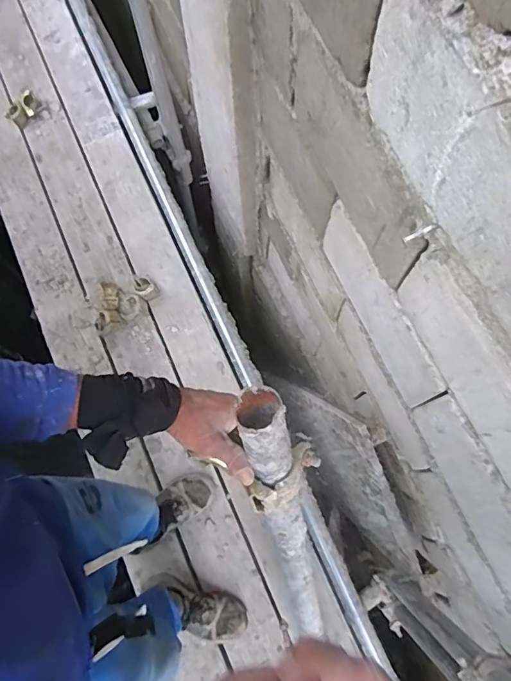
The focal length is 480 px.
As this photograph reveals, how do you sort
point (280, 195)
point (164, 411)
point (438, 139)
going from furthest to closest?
point (280, 195)
point (438, 139)
point (164, 411)

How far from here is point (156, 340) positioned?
4.696 ft

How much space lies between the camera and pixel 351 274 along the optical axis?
0.960 m

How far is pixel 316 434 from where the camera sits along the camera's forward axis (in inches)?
63.84

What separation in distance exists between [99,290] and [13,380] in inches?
41.81

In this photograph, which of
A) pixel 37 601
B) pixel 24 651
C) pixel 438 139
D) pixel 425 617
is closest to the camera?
pixel 24 651

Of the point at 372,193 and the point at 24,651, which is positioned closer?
the point at 24,651

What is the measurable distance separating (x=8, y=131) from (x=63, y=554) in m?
1.570

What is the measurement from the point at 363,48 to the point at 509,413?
49.7cm

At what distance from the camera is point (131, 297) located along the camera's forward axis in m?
1.416

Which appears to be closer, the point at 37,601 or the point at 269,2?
the point at 37,601

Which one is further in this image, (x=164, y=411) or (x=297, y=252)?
(x=297, y=252)

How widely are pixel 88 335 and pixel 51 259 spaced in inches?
11.19

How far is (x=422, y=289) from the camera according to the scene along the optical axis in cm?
70.0

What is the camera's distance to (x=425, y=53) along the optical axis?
1.597 feet

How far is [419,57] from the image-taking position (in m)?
0.497

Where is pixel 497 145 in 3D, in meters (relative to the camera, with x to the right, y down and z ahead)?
(0.224, -0.181, 0.444)

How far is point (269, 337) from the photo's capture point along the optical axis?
207.2 cm

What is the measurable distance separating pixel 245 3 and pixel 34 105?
3.288 feet

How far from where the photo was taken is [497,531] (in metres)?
0.799

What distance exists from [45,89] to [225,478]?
4.553ft

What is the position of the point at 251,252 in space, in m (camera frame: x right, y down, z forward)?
(-0.016, -0.331, 1.800)

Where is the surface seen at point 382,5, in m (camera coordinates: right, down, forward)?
(0.137, -0.362, 0.517)
